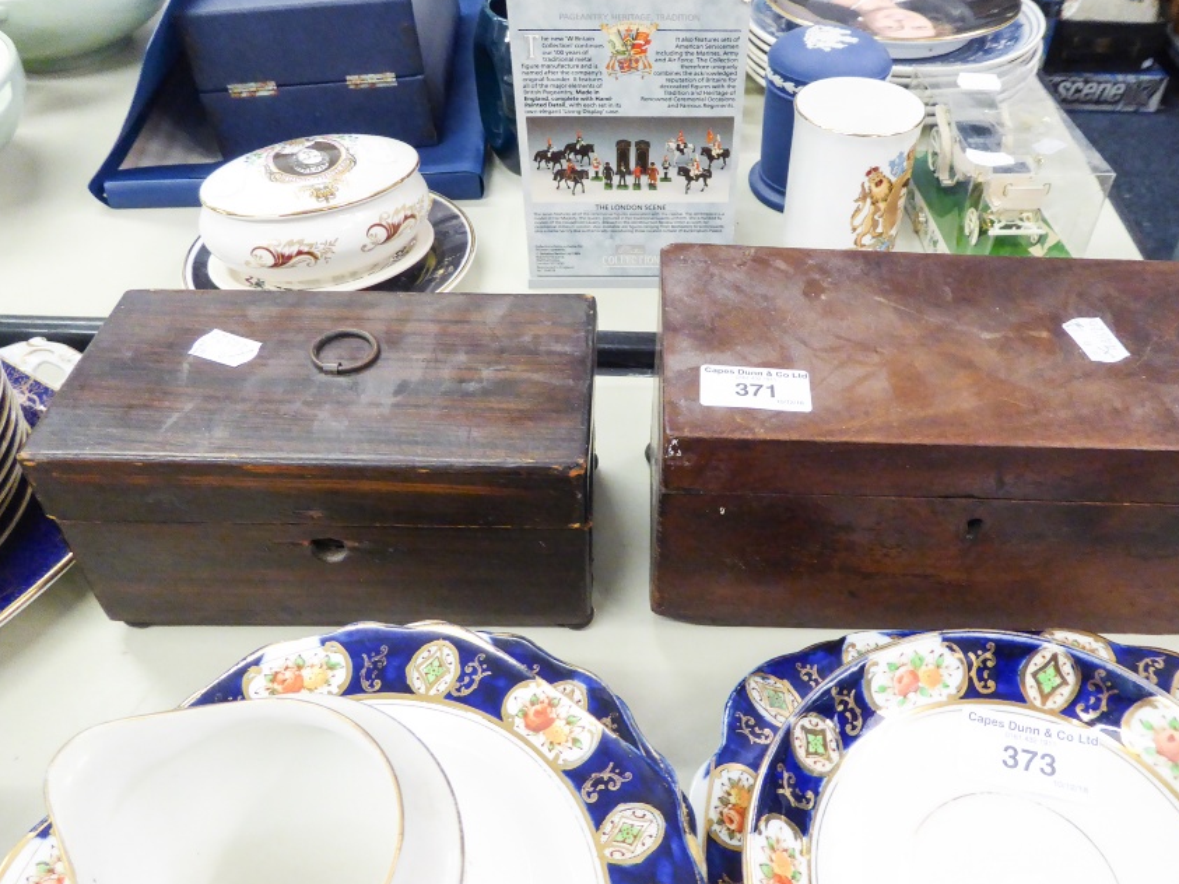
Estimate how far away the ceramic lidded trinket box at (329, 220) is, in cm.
73.2
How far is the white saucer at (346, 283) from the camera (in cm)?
76.6
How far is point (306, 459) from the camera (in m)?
0.550
